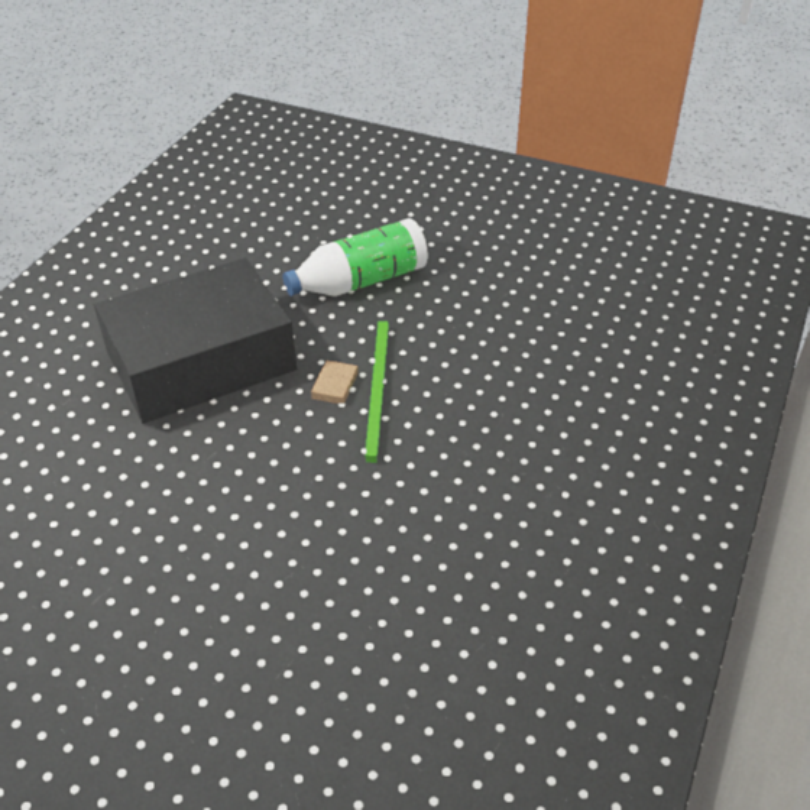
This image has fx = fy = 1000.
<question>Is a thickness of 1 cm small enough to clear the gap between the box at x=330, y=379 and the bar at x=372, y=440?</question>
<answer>yes</answer>
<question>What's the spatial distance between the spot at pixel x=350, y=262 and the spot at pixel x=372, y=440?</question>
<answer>27 cm</answer>
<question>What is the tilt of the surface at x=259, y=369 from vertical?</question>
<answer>0 deg</answer>
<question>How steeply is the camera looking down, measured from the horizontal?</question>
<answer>44 deg</answer>
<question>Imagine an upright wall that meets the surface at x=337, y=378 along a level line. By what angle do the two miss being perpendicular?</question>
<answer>0 deg</answer>
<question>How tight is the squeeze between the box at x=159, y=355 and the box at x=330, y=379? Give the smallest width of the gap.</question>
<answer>3 cm</answer>
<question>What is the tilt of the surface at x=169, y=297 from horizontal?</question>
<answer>0 deg</answer>
